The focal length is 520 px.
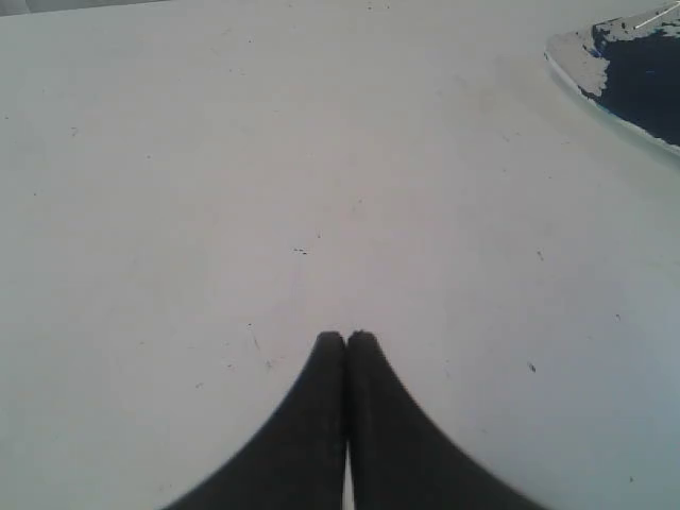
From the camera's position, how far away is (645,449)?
8.94 inches

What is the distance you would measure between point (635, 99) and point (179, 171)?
351 millimetres

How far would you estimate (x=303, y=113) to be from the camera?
0.443 metres

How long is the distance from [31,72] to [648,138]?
0.556 metres

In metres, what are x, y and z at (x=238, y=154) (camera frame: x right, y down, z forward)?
(-0.078, -0.060, 0.406)

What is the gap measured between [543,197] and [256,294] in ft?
0.648

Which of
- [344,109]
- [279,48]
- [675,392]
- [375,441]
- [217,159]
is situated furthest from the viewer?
[279,48]

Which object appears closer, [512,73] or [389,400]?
[389,400]

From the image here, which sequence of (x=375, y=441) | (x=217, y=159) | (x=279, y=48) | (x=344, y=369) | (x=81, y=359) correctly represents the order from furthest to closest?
1. (x=279, y=48)
2. (x=217, y=159)
3. (x=81, y=359)
4. (x=344, y=369)
5. (x=375, y=441)

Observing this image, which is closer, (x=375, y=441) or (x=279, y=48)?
(x=375, y=441)

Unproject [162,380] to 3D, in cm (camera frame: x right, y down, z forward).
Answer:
(-9.0, 7.6, 26.7)

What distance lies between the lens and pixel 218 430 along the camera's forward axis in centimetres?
24.6

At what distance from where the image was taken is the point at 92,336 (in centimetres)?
29.1

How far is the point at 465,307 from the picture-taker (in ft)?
0.945

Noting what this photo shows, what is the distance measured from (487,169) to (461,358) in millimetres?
159

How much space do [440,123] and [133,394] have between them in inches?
11.52

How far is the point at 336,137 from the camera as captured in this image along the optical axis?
1.360 feet

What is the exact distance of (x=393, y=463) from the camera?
0.069 metres

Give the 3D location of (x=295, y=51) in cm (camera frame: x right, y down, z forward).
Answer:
(-4.3, -18.0, 52.4)

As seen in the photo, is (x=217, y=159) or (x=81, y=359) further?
(x=217, y=159)

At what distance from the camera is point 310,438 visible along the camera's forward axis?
0.075 metres

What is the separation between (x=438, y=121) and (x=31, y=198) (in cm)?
31.2

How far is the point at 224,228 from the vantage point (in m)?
0.347
